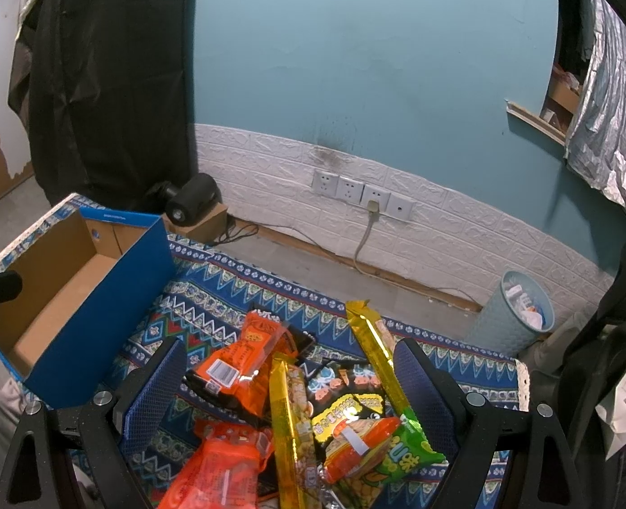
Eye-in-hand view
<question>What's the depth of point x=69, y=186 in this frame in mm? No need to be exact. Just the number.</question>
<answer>602</answer>
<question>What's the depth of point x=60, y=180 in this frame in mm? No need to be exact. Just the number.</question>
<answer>584</answer>
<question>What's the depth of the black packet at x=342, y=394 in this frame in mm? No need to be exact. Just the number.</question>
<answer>284</answer>
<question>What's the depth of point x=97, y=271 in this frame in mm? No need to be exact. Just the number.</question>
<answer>415</answer>
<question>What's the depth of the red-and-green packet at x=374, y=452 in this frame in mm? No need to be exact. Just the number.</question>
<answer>188</answer>
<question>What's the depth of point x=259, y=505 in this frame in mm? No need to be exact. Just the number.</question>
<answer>190</answer>
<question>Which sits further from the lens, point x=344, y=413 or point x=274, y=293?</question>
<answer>point x=274, y=293</answer>
